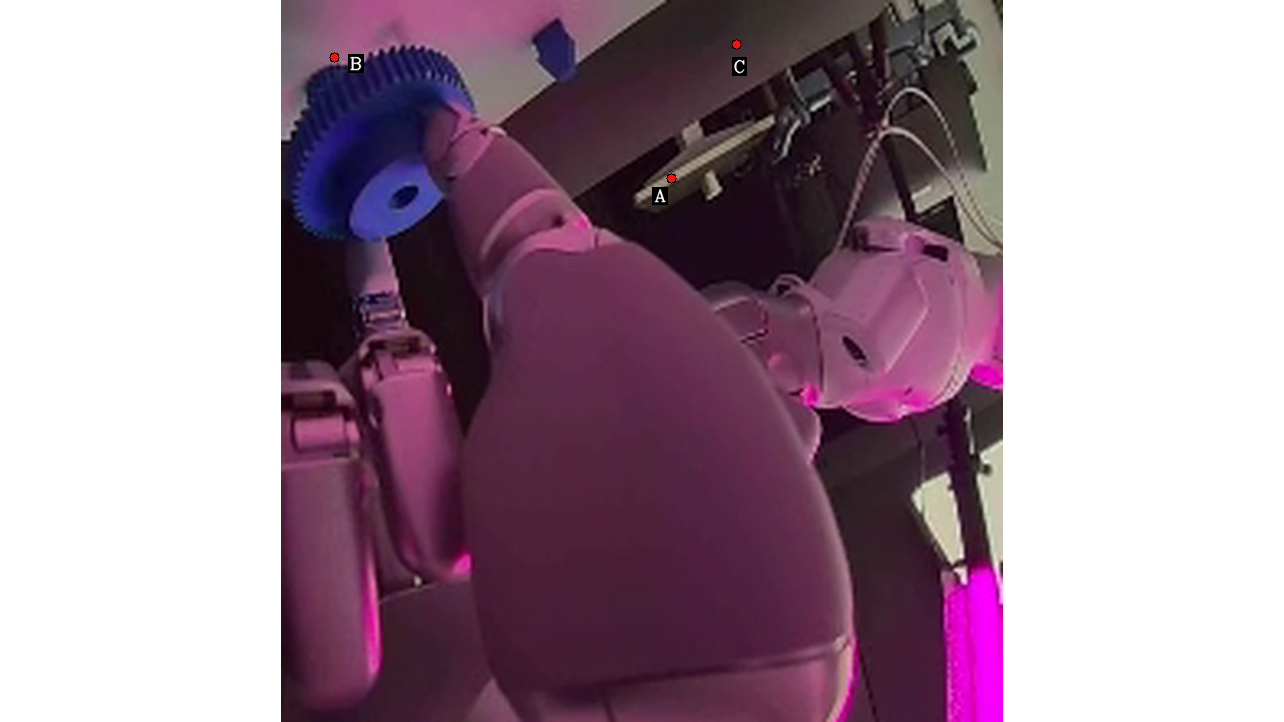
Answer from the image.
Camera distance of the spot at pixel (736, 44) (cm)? 41.1
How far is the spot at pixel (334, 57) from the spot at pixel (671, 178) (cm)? 161.7
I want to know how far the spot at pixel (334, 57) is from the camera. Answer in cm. 13.2
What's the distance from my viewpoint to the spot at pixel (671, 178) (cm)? 166.4
